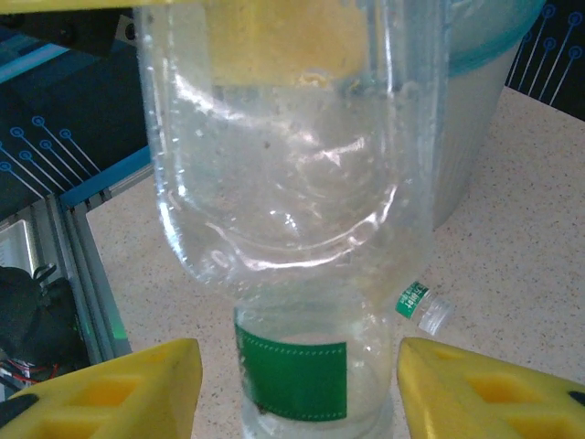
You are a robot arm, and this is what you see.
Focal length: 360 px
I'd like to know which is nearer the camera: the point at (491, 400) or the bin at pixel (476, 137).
The point at (491, 400).
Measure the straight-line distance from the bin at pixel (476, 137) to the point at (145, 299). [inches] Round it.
18 in.
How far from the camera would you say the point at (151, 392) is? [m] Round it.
0.06 m.
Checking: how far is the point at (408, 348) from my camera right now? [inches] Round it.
3 in.
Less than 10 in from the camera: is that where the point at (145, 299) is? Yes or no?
No.
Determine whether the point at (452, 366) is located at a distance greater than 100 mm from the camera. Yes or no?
No.
